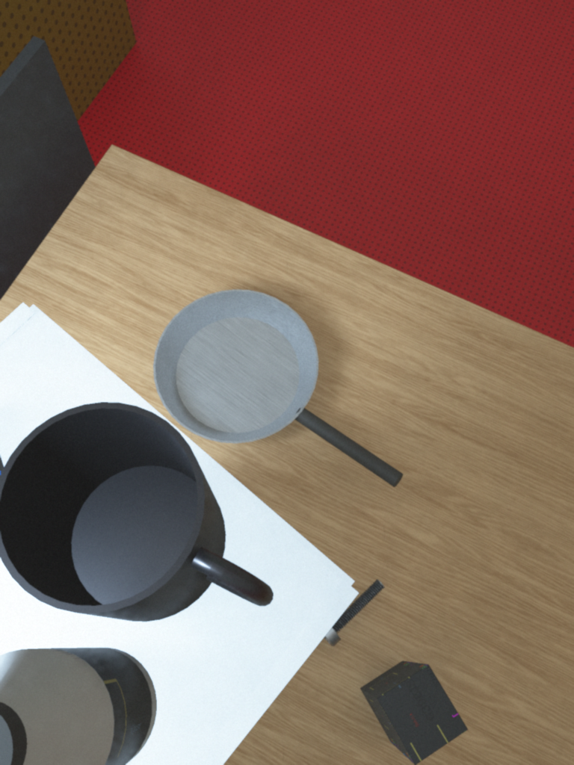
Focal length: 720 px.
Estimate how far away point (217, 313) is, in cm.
110.8
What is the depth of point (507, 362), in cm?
109.7
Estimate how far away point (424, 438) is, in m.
1.056
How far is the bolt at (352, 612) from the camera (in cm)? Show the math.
Actual size: about 10.4 cm
Opposite edges: (328, 641), (379, 581)
Apparent size = sqrt((379 - 328)^2 + (641 - 581)^2) = 79 px
Depth = focal length * actual size / apparent size = 720 * 10.4 / 79 = 94.8 cm
